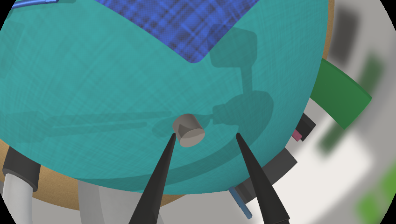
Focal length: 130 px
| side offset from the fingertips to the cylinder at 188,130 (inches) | left by 0.8 |
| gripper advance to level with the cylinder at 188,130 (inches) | 0.3 |
